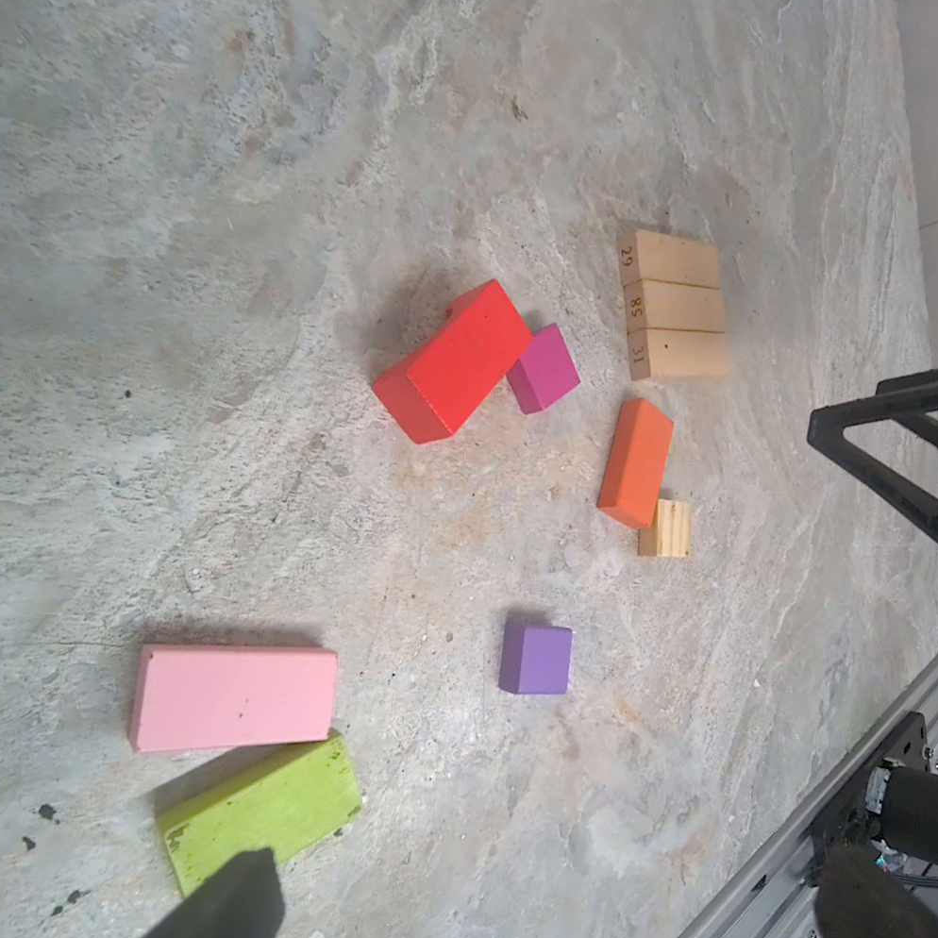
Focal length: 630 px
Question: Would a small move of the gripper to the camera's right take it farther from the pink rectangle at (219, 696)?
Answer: yes

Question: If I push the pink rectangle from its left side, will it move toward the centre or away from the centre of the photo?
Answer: toward the centre

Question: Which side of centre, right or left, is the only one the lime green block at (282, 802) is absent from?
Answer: right

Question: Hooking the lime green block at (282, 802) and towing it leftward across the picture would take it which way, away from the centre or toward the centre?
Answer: away from the centre

